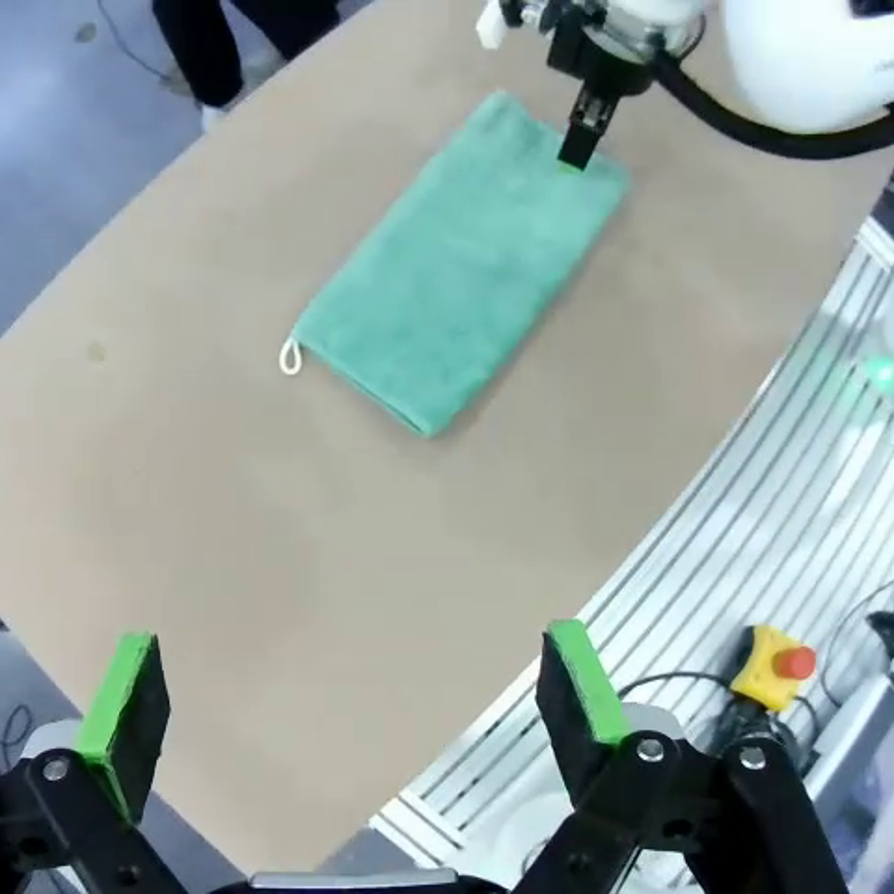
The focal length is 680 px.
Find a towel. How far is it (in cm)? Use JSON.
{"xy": [431, 306], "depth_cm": 61.4}
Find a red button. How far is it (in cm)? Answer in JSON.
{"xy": [794, 662], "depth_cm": 58.3}
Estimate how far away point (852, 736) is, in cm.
59.5
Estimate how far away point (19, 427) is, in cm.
62.9
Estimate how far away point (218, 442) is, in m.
0.612
